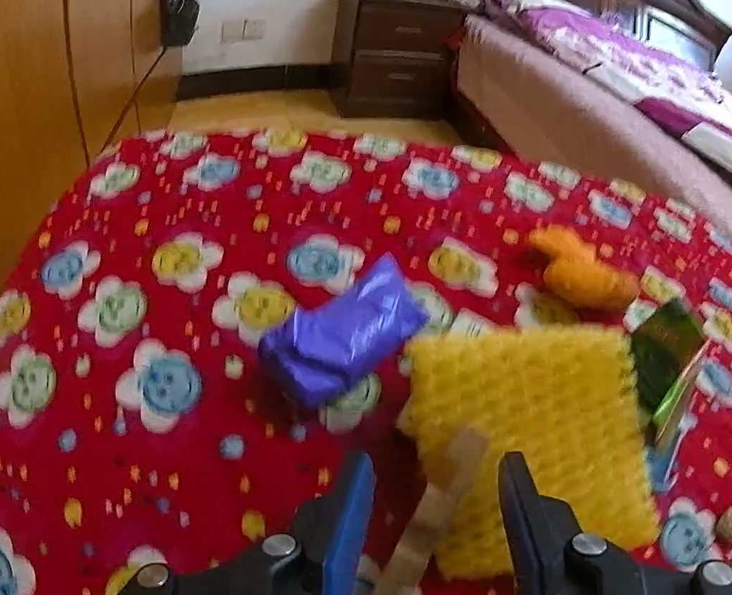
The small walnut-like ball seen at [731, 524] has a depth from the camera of 4.9 in.
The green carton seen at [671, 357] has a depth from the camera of 5.1 in.
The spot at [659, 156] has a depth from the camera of 29.5 in.
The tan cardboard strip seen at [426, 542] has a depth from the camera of 4.5 in.
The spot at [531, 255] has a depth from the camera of 9.6 in.
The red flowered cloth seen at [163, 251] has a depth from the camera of 8.6 in.
